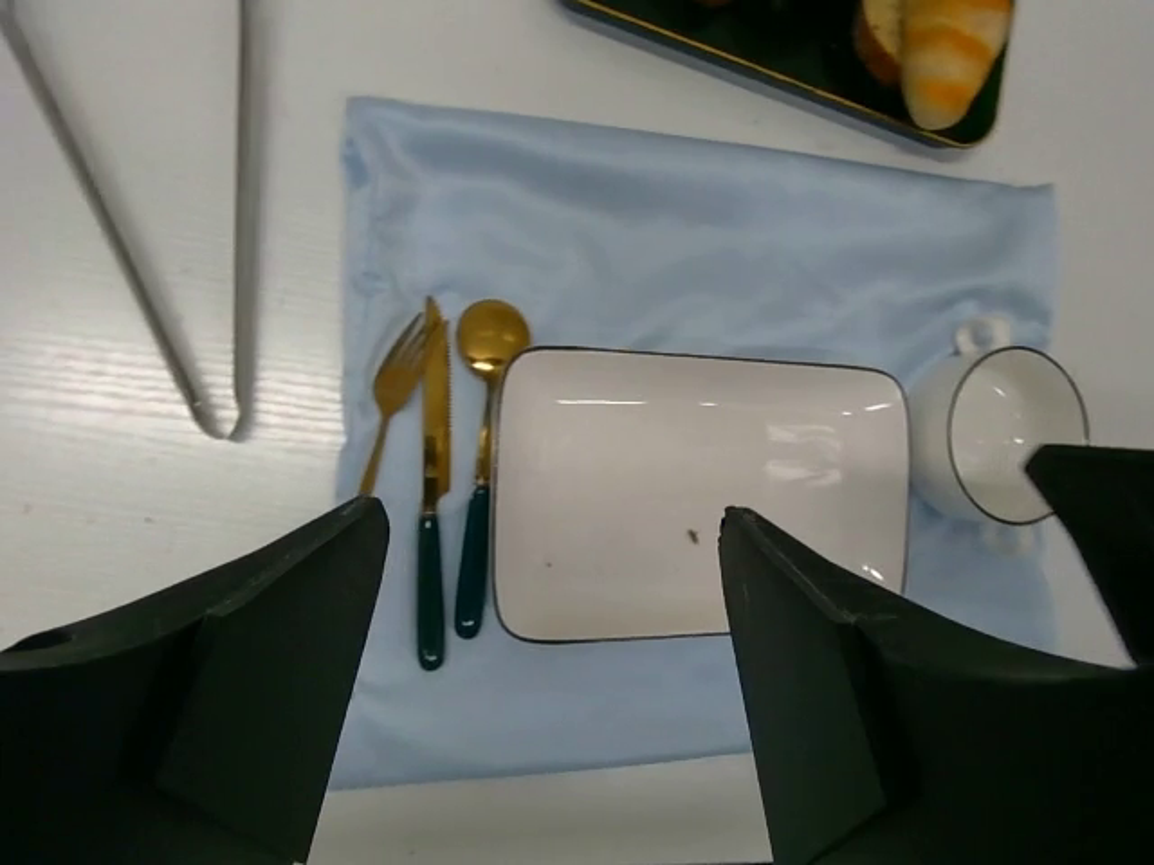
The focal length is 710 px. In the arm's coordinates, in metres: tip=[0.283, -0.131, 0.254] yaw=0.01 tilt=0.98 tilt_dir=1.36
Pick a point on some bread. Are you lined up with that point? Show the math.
Bread: pixel (951, 36)
Where the gripper would land if lowered vertically: (430, 496)
Error right in the picture: about 0.284 m
Error up in the picture: about 0.268 m
Picture right, in the arm's axes = (cos(yaw), sin(yaw)) = (cos(0.01), sin(0.01)) = (1.000, 0.010)
Picture up, in the arm's axes = (-sin(yaw), cos(yaw)) = (-0.010, 1.000)
Move = error right * picture right + error up * picture up = 0.284 * (1.000, 0.010) + 0.268 * (-0.010, 1.000) = (0.281, 0.271) m
Goal = tip + move = (0.283, -0.131) + (0.281, 0.271) = (0.564, 0.140) m
Distance to move = sqrt(0.281^2 + 0.271^2) = 0.390 m
Lined up (within 0.02 m)? 0.390 >= 0.02, so no
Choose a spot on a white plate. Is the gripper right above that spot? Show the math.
White plate: pixel (626, 451)
Where the gripper would land if lowered vertically: (430, 496)
Error right in the picture: about 0.105 m
Error up in the picture: about 0.026 m
Picture right, in the arm's axes = (cos(yaw), sin(yaw)) = (cos(0.01), sin(0.01)) = (1.000, 0.010)
Picture up, in the arm's axes = (-sin(yaw), cos(yaw)) = (-0.010, 1.000)
Move = error right * picture right + error up * picture up = 0.105 * (1.000, 0.010) + 0.026 * (-0.010, 1.000) = (0.105, 0.027) m
Goal = tip + move = (0.283, -0.131) + (0.105, 0.027) = (0.388, -0.104) m
Distance to move = sqrt(0.105^2 + 0.027^2) = 0.108 m
Lined up (within 0.02 m)? 0.108 >= 0.02, so no
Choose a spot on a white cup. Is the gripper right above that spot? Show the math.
White cup: pixel (999, 400)
Where the gripper would land if lowered vertically: (430, 496)
Error right in the picture: about 0.358 m
Error up in the picture: about 0.062 m
Picture right, in the arm's axes = (cos(yaw), sin(yaw)) = (cos(0.01), sin(0.01)) = (1.000, 0.010)
Picture up, in the arm's axes = (-sin(yaw), cos(yaw)) = (-0.010, 1.000)
Move = error right * picture right + error up * picture up = 0.358 * (1.000, 0.010) + 0.062 * (-0.010, 1.000) = (0.357, 0.066) m
Goal = tip + move = (0.283, -0.131) + (0.357, 0.066) = (0.640, -0.065) m
Distance to move = sqrt(0.357^2 + 0.066^2) = 0.363 m
Lined up (within 0.02 m)? 0.363 >= 0.02, so no
